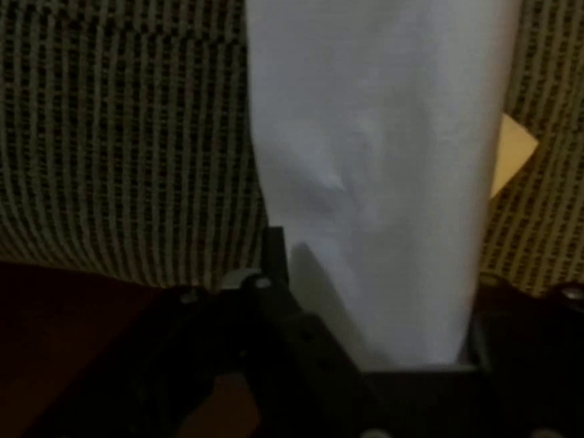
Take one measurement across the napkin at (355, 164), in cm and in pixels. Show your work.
Real span ≈ 6.8 cm
Edge pixels: (256, 164), (493, 164)
Span in pixels = 493 − 256 = 237 px
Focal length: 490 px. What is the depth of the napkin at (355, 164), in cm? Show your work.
Depth = focal length × real span / span in pixels = 490 × 6.8 / 237 = 14.1 cm
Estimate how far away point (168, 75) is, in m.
0.161
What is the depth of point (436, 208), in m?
0.132
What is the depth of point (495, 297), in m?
0.119
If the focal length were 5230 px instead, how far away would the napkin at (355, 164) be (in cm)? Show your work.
Depth = focal length × real span / span in pixels = 5230 × 6.8 / 237 = 150.1 cm
